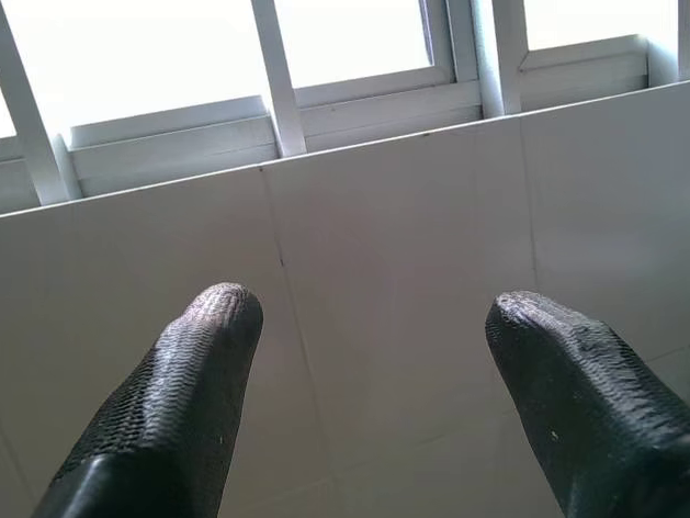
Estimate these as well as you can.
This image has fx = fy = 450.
If you measured from the camera, would the surface at column 203, row 64 or the surface at column 54, row 177 be closer? -> That's the surface at column 54, row 177.
what depth is the surface at column 451, row 186 at -> It's about 319 mm away.
How much distance lies between the surface at column 451, row 186 and the surface at column 270, row 92, point to point? -> 149 mm
Give the depth of the surface at column 543, row 149 relative to the camera. -> Roughly 333 mm.
From where this photo was taken, how far away is the surface at column 345, row 156? -> 294 mm, roughly.
